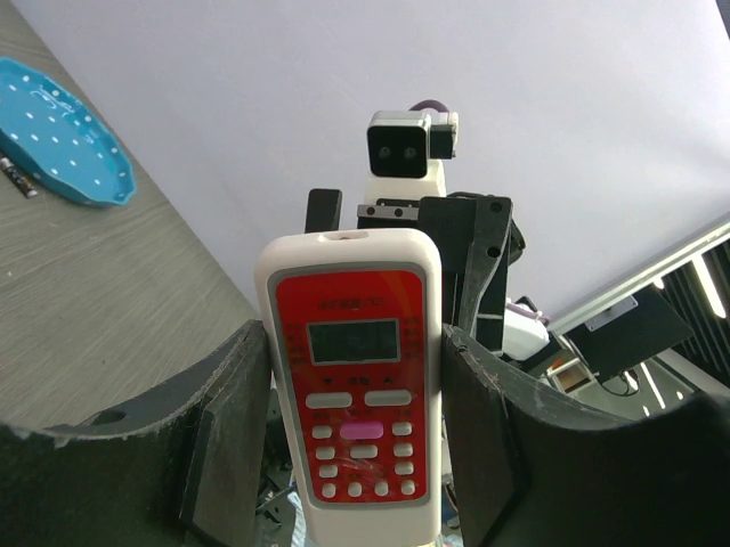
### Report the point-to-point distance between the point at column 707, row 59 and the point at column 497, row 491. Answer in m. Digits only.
0.927

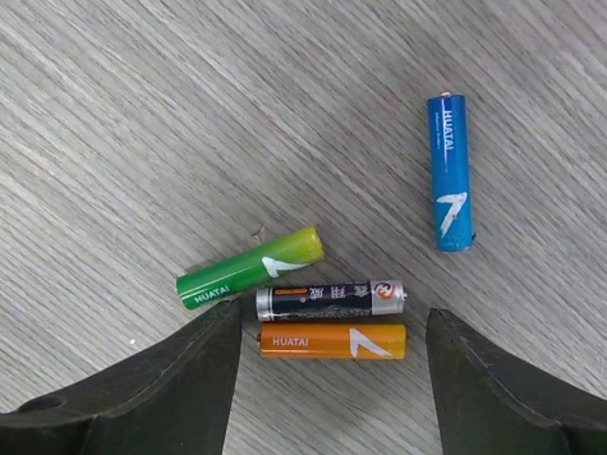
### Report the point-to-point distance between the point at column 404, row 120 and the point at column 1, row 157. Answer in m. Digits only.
0.114

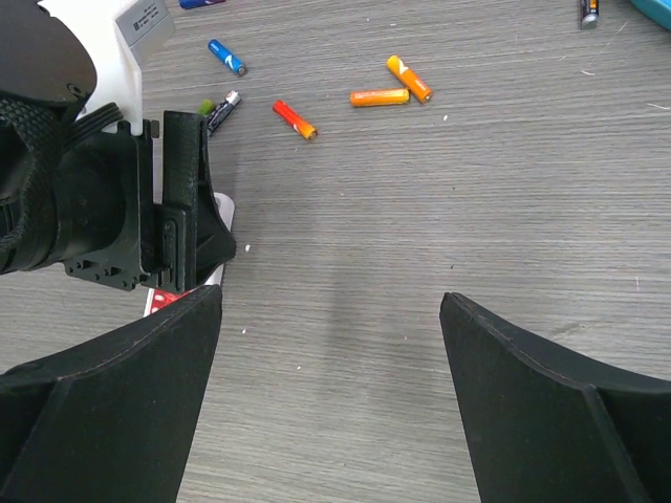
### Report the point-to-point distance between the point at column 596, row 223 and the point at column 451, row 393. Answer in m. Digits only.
0.138

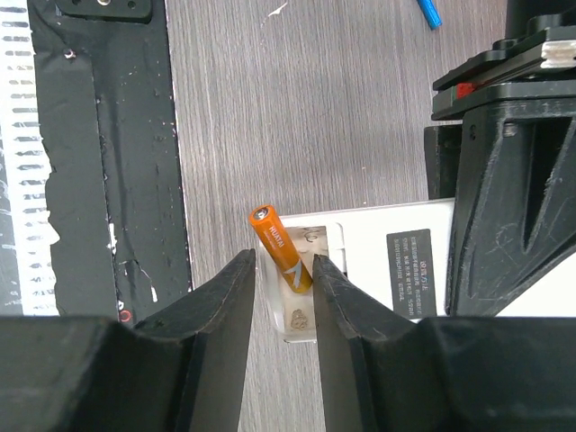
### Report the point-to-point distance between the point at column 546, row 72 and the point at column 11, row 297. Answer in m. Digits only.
0.350

